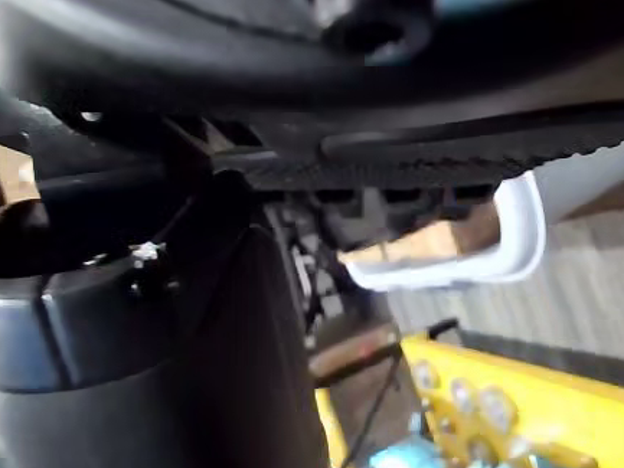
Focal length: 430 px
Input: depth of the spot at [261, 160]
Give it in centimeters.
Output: 7.5 centimeters
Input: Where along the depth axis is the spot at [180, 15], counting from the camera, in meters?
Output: 0.052 meters
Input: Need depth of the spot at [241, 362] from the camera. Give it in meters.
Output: 0.063 meters
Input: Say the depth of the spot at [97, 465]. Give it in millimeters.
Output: 53 millimeters
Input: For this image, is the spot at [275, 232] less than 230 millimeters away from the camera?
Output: yes
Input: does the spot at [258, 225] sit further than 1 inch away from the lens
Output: yes
